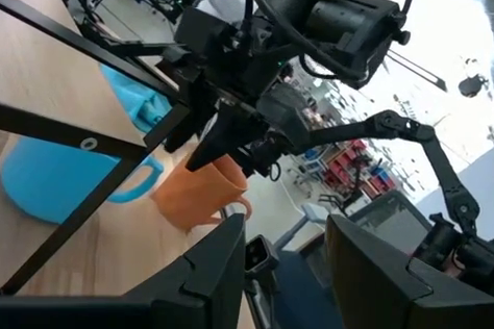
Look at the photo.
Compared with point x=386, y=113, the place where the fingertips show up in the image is lower.
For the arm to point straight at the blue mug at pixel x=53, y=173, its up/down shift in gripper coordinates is 1.1 inches down.
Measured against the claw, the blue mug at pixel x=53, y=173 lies left.
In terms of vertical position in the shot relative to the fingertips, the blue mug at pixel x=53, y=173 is further up.
